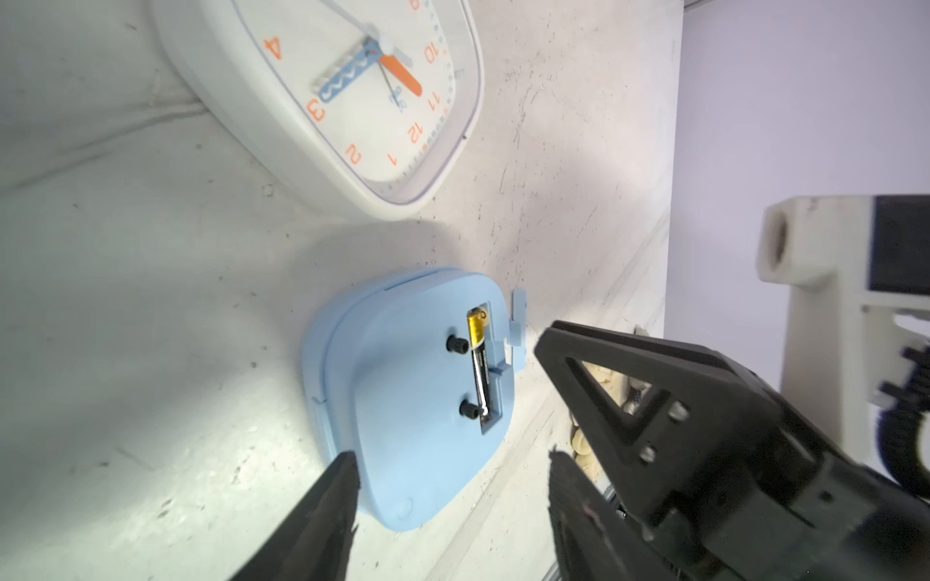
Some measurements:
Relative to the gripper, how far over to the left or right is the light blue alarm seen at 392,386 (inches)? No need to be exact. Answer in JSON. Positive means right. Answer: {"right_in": -1}
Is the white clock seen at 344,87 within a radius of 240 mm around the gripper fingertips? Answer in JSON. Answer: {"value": true}
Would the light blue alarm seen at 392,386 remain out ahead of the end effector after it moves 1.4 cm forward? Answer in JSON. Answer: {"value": true}
